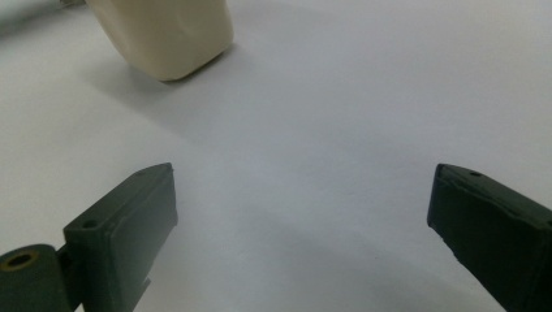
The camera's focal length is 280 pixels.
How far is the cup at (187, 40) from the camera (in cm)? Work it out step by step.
Actual size ≈ 9.0 cm
Opposite edges: (111, 40), (232, 40)
Size in the image = 232 - 111 = 121 px
Distance from the camera = focal length · actual size / size in the image = 280 · 9.0 / 121 = 20.8 cm
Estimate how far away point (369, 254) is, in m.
0.125
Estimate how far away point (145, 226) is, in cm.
7.4
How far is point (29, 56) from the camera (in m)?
0.276
